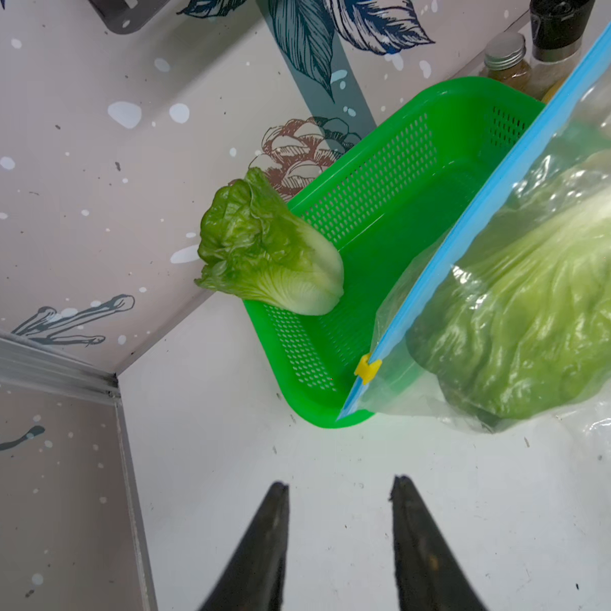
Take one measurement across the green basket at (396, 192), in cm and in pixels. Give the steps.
Actual size ≈ 39.7 cm
Edges: (283, 394), (458, 78)
Apparent size = √((458 - 283)² + (394 - 78)²) = 361 px
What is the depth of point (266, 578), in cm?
6.6
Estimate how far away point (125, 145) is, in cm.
43.0
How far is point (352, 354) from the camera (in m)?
0.424
